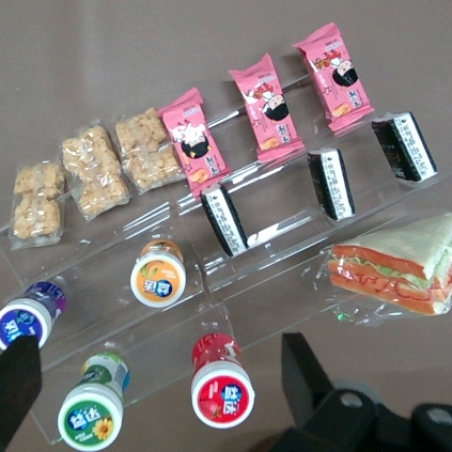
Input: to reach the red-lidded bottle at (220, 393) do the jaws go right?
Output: Yep.
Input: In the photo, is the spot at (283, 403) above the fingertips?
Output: Nope.
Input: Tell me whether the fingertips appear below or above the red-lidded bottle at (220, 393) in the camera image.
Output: Above.
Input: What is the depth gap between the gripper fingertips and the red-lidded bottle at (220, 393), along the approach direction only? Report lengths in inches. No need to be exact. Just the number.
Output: 7
